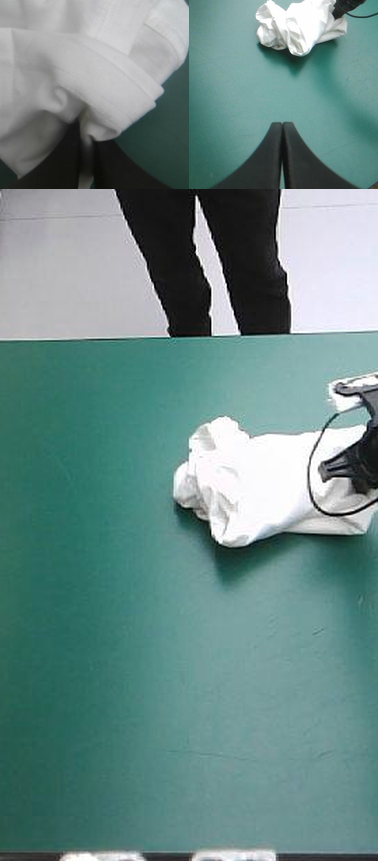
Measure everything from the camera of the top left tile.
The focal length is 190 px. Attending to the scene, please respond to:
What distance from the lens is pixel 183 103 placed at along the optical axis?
0.527ft

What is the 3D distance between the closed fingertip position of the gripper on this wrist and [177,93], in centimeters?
8.3

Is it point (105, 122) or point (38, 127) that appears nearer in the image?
point (105, 122)

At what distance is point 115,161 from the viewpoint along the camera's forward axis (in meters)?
0.079

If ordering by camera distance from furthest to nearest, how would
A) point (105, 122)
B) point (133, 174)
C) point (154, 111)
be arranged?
point (154, 111) → point (105, 122) → point (133, 174)

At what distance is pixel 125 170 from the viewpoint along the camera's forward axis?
73mm

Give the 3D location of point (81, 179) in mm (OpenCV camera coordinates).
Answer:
(-8, 46, 109)

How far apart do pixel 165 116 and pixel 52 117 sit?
0.315 feet

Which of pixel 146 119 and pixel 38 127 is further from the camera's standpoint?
pixel 146 119

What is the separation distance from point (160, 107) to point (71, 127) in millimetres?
85

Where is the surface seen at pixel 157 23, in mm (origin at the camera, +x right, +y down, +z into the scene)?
(39, -44, 121)

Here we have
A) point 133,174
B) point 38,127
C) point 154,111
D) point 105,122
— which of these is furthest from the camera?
point 154,111

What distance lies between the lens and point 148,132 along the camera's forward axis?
0.543ft

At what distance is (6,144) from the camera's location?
11.8cm

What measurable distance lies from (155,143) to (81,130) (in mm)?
88

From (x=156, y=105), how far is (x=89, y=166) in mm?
83

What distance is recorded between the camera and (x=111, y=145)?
0.092 m

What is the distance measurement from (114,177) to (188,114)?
0.118 m

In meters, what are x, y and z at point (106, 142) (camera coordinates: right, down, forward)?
(0.006, 0.023, 0.094)

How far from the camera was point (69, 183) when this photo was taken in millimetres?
63

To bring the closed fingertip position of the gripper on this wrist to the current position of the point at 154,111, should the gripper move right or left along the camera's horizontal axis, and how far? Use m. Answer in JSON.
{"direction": "right", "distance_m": 0.053}

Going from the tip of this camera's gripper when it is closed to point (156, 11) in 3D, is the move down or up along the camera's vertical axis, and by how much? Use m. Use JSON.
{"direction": "up", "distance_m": 0.078}

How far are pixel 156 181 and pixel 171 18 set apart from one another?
100mm

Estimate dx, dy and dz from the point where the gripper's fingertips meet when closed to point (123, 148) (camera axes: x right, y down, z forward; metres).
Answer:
(0.029, 0.019, 0.045)

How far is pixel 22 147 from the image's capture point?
0.119 metres

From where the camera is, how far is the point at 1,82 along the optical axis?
108 mm

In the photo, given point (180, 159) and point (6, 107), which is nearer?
point (6, 107)
